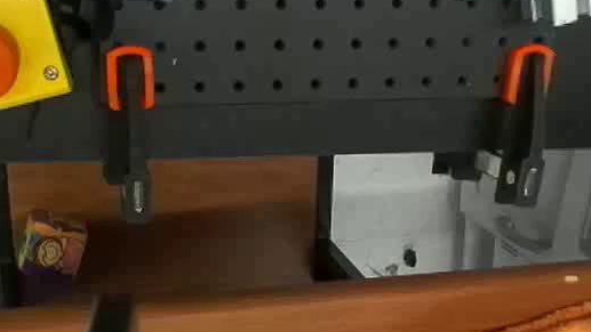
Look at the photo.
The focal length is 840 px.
camera range to the surface at (503, 100) (feet) = 2
Euclidean distance the surface at (446, 207) to the surface at (503, 100) (feet) = 3
measured depth of the surface at (215, 183) (feet) = 4
the surface at (248, 221) camera range (feet) = 4
the surface at (446, 207) range from camera (feet) = 5
